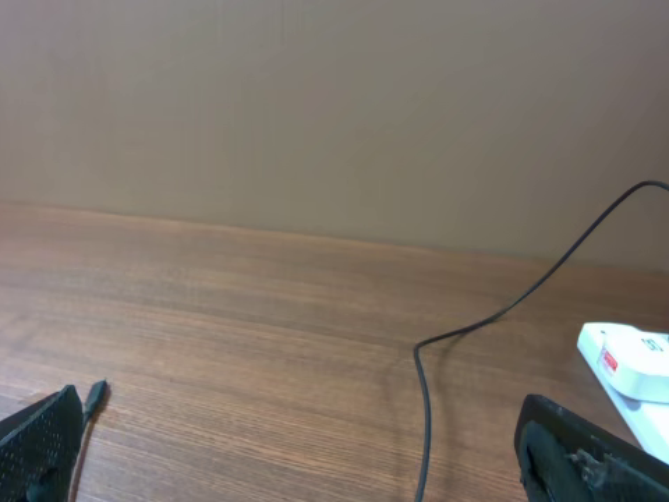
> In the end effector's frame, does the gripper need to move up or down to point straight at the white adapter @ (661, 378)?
In the end effector's frame, the vertical direction toward the white adapter @ (661, 378) is down.
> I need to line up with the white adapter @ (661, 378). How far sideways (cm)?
24.6 cm right to line up with the white adapter @ (661, 378).
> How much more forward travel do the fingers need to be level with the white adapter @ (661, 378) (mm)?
171 mm ahead.
